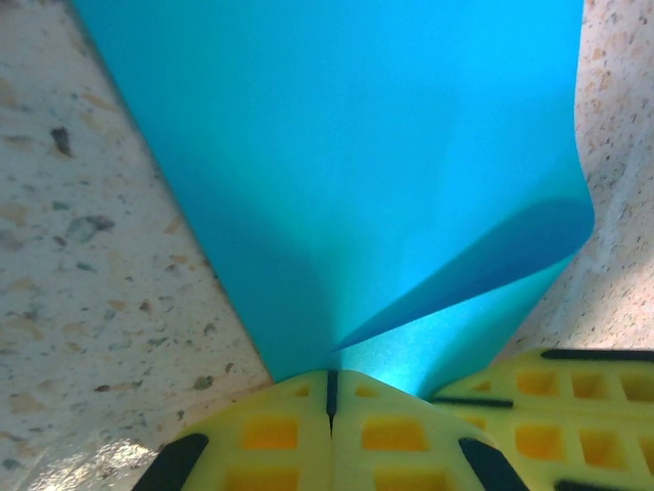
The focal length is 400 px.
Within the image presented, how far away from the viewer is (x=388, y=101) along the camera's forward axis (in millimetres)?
72

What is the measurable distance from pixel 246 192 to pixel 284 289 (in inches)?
0.83

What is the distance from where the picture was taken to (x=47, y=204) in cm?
5.2

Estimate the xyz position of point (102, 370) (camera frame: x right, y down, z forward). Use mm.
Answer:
(-37, 21, 65)

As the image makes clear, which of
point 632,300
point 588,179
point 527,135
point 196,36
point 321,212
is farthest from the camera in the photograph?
point 632,300

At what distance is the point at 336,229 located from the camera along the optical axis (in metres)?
0.08

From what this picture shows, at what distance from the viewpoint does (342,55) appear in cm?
6.4

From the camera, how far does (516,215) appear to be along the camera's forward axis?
0.340ft

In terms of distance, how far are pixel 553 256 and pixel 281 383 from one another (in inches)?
3.65

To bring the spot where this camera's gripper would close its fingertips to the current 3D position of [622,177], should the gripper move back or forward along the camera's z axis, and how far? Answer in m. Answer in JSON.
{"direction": "forward", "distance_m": 0.033}

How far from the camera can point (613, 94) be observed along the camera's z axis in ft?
0.34

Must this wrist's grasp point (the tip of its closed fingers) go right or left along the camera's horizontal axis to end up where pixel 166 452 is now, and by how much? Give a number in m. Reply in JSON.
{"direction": "left", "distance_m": 0.025}

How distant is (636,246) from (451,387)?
101mm

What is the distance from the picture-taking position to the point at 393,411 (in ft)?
0.23

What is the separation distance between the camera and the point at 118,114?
0.05m

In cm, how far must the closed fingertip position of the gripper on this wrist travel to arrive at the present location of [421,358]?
2.8

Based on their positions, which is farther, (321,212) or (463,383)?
(463,383)

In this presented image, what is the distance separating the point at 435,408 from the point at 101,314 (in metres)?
0.06

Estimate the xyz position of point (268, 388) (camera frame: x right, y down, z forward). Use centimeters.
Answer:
(-1.2, 2.8, 7.9)

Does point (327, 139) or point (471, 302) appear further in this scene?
point (471, 302)

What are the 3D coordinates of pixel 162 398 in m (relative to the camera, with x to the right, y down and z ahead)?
(-0.030, 0.028, 0.073)

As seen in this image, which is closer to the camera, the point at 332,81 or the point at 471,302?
the point at 332,81

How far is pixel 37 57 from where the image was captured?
4.5cm

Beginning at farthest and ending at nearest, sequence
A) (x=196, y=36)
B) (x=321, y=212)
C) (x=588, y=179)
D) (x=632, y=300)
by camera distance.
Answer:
1. (x=632, y=300)
2. (x=588, y=179)
3. (x=321, y=212)
4. (x=196, y=36)

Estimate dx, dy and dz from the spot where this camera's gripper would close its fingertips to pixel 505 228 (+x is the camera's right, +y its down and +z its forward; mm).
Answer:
(45, -38, 10)

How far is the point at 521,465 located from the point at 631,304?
13.2cm
